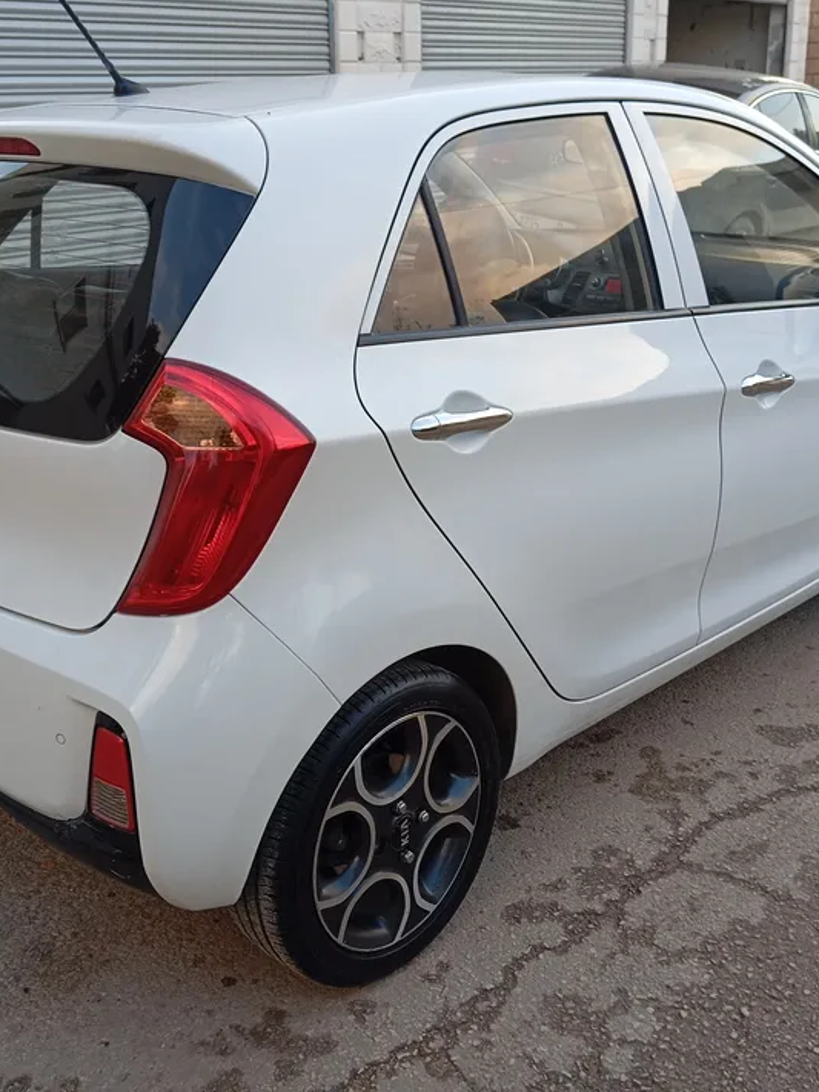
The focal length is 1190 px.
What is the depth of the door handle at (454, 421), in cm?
183.2
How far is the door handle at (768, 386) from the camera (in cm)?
251.0
